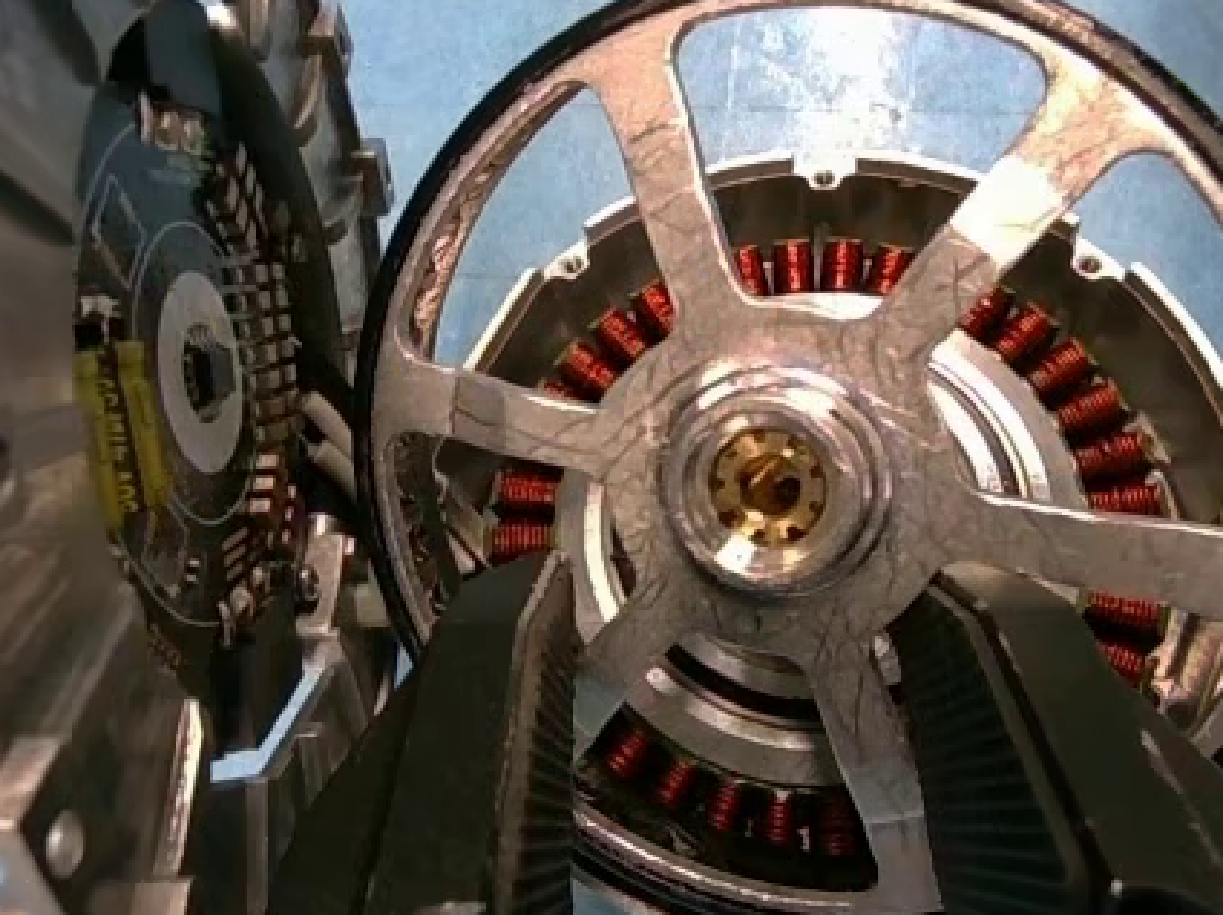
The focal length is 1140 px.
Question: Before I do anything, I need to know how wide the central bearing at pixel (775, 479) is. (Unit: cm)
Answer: 1.7 cm

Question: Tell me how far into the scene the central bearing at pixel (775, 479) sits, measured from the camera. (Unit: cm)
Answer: 9.2 cm

